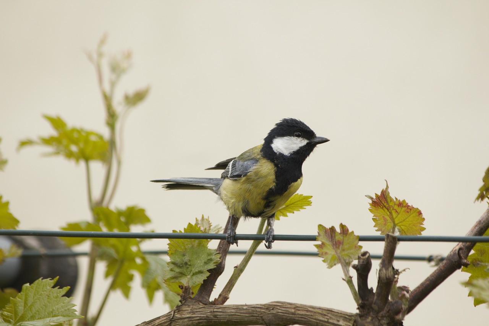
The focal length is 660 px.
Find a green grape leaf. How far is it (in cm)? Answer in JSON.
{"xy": [72, 142], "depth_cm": 53.4}
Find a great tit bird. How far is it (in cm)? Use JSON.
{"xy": [259, 175], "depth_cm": 53.3}
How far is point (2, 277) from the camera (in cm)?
54.5
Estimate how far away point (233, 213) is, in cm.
54.2
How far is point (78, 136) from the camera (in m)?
0.533
